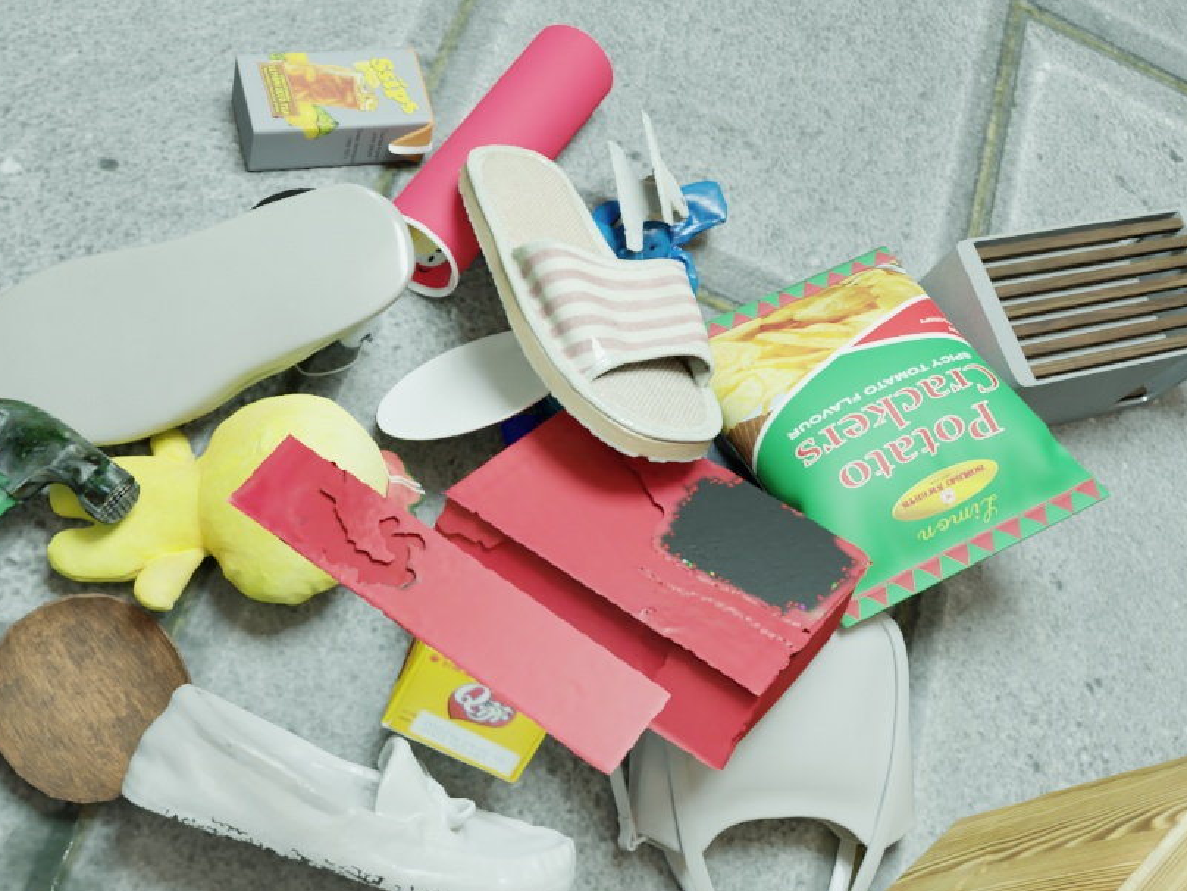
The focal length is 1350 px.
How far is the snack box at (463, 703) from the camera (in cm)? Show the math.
Edges: (396, 680), (527, 764)
Actual size parallel to the image plane ~ 8.9 cm
Apparent size = sqrt((527 - 396)**2 + (764 - 680)**2) = 156 px
Depth = focal length * actual size / apparent size = 1350 * 8.9 / 156 = 77.0 cm
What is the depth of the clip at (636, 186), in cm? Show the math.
Edges: (646, 112), (632, 251)
Actual size parallel to the image plane ~ 9.6 cm
Apparent size = sqrt((646 - 632)**2 + (251 - 112)**2) = 140 px
Depth = focal length * actual size / apparent size = 1350 * 9.6 / 140 = 92.6 cm
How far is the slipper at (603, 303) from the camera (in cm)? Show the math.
Edges: (534, 151), (659, 463)
Actual size parallel to the image plane ~ 20.0 cm
Apparent size = sqrt((659 - 534)**2 + (463 - 151)**2) = 336 px
Depth = focal length * actual size / apparent size = 1350 * 20.0 / 336 = 80.4 cm
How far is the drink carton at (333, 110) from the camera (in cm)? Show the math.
Edges: (234, 116), (430, 103)
Actual size parallel to the image plane ~ 13.5 cm
Apparent size = sqrt((430 - 234)**2 + (116 - 103)**2) = 196 px
Depth = focal length * actual size / apparent size = 1350 * 13.5 / 196 = 93.0 cm
